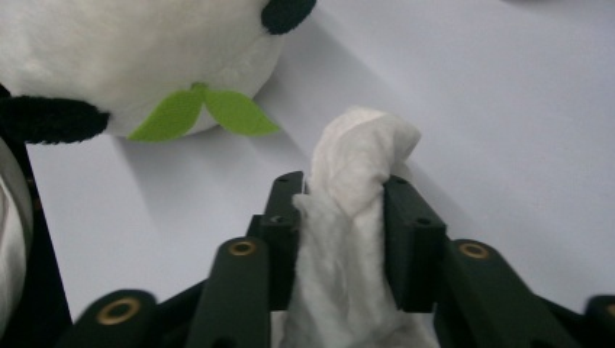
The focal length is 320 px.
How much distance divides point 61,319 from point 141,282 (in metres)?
0.19

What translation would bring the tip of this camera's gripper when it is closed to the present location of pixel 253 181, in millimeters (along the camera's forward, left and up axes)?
(42, 36, 3)

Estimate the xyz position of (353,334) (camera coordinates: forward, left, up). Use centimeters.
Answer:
(7.0, -1.0, -3.6)

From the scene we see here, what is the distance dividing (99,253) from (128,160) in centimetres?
5.1

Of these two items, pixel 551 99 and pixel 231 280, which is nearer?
pixel 231 280

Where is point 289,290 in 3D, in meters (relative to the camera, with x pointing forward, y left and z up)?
(0.074, 0.004, -0.027)

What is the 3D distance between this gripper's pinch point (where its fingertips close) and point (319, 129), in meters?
0.06

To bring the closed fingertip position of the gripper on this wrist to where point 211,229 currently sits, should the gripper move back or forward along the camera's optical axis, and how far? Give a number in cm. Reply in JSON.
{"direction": "forward", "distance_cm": 3.4}

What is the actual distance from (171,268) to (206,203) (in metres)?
0.03

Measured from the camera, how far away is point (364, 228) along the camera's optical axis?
8.0 centimetres

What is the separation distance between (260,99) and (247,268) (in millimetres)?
134

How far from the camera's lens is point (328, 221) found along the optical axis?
77 millimetres

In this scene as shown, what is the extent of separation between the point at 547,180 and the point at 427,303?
0.10 m

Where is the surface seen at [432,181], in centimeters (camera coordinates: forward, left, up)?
(14.1, -5.6, -0.4)

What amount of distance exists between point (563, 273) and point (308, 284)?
10.6 cm

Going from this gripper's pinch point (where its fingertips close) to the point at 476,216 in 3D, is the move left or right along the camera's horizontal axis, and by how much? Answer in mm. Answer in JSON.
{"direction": "right", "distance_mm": 62}

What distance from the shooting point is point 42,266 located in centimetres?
26.1

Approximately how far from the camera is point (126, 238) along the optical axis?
0.15 meters

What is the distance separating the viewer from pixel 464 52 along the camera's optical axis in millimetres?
172

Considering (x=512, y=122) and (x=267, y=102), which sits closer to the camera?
(x=512, y=122)

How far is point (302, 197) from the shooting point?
0.08m

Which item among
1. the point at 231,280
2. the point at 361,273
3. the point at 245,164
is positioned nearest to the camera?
the point at 231,280

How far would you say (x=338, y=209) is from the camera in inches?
3.17

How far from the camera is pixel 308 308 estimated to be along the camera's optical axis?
0.235ft

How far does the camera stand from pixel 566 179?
13.2cm

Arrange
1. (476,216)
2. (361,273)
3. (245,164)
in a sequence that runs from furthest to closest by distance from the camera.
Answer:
(245,164) → (476,216) → (361,273)

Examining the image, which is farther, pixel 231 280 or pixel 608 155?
pixel 608 155
